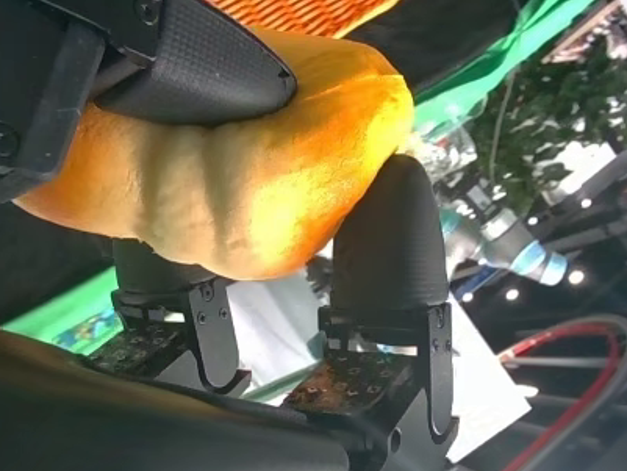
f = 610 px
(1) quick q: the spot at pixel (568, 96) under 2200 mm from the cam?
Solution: No.
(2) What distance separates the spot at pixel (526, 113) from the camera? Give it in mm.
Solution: 4022 mm.
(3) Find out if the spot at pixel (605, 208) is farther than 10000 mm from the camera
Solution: No.
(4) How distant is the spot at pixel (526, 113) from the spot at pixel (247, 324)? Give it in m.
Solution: 2.928 m.
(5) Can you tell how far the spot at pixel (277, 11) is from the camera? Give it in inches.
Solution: 18.5 in.
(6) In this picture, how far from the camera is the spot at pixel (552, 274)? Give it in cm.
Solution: 125.4 cm.
